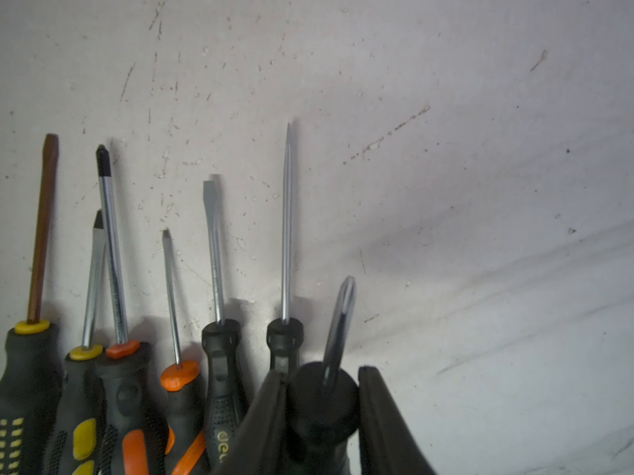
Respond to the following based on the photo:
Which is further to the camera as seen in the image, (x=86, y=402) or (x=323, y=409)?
(x=86, y=402)

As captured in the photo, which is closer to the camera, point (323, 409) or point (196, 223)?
point (323, 409)

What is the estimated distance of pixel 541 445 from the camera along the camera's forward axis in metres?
0.172

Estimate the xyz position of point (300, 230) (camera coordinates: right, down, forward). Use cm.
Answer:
(-1.0, -0.4, 15.3)

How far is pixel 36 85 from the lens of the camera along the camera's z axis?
0.467ft

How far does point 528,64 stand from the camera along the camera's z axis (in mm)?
140

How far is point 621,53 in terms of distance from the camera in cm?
13.9

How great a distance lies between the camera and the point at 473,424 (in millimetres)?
170

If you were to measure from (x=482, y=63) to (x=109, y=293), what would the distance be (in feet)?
0.793

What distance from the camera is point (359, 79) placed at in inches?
5.56

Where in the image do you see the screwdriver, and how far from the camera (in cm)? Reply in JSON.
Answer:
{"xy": [323, 405], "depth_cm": 7.4}

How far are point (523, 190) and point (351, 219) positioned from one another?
0.323ft

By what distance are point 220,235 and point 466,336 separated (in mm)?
157

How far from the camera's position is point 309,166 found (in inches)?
5.81

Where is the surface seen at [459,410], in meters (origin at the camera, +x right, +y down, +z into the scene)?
(0.090, 0.102, 0.168)

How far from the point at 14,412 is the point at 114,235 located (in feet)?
0.323

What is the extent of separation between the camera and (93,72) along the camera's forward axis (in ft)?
0.463

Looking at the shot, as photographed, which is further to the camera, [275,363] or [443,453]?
[443,453]
